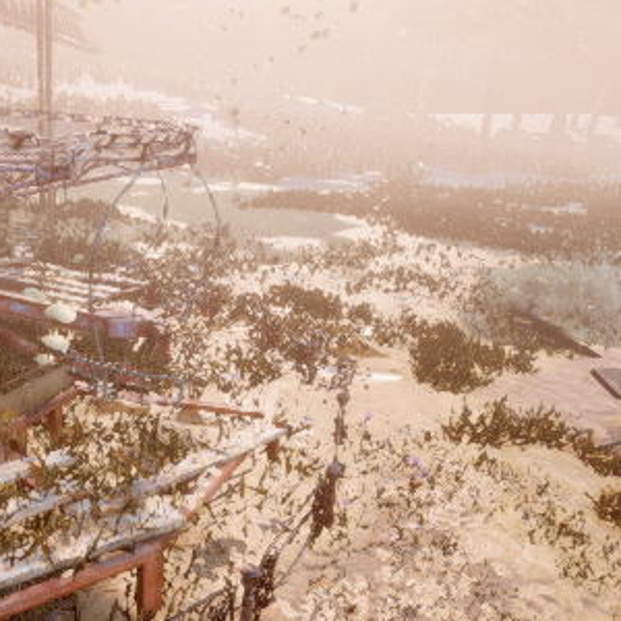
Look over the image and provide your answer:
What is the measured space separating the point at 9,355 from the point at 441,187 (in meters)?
29.7

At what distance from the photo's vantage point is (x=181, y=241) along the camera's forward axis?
1997 centimetres

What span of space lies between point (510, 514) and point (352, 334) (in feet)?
20.6

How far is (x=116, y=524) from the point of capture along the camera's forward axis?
5303mm

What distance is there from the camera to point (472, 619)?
621 cm

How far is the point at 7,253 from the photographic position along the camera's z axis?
15.3 metres

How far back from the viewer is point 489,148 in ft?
199

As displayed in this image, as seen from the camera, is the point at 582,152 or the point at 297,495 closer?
the point at 297,495

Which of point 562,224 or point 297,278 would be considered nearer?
point 297,278

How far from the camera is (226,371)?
435 inches

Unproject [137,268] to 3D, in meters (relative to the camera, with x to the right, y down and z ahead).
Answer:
(-3.30, -0.79, 12.18)

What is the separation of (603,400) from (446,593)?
7.48 meters

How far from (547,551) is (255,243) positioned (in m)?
15.2

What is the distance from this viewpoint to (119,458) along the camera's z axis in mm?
7404

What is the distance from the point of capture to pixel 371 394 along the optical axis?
432 inches

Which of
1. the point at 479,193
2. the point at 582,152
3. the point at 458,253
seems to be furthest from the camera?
the point at 582,152

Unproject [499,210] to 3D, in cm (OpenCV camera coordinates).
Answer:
(781, -423, 2944)

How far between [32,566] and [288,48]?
221 feet

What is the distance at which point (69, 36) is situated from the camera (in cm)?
3553

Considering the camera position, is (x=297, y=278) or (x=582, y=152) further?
(x=582, y=152)

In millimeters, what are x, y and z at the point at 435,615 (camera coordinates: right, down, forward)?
(1091, 2769, 6186)

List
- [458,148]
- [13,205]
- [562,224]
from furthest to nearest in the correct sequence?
1. [458,148]
2. [562,224]
3. [13,205]

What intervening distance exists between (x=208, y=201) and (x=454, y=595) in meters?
21.4
